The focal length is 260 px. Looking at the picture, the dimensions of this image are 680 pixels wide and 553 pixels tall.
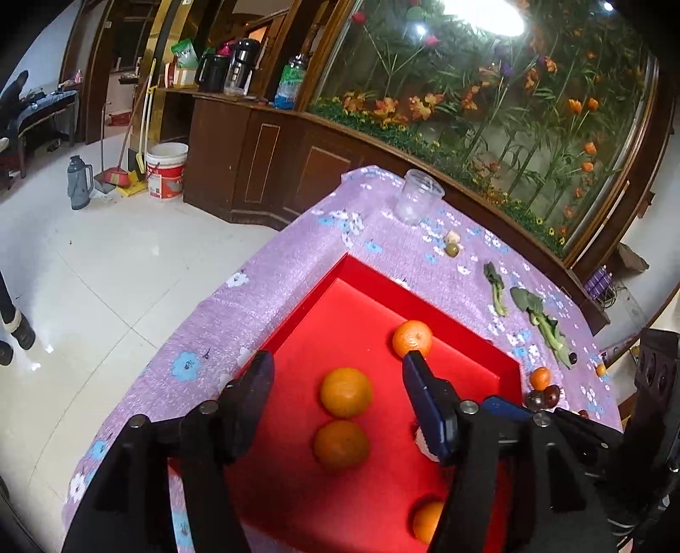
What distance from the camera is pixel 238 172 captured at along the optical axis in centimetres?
126.9

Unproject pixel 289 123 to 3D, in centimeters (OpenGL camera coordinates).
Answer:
(-26.2, 85.9, -116.8)

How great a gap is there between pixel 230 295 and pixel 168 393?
10.4 cm

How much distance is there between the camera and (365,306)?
26.1 centimetres

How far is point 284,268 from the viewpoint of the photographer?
0.261m

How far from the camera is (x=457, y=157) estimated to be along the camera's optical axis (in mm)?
1146

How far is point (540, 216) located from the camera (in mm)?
1159

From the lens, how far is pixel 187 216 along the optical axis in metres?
1.387

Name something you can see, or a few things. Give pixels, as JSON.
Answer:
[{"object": "red tray", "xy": [425, 298]}]

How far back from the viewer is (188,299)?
103.5cm

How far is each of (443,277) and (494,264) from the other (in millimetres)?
228

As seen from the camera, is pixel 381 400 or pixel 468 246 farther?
pixel 468 246

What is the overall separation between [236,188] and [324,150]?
541 mm

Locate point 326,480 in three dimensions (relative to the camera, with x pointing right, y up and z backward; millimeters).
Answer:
(-8, -123, -133)

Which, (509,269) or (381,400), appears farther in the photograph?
(509,269)

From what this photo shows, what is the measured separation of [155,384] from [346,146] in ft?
4.331

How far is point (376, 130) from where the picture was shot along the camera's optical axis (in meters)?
1.152

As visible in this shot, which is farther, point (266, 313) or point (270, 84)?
point (270, 84)
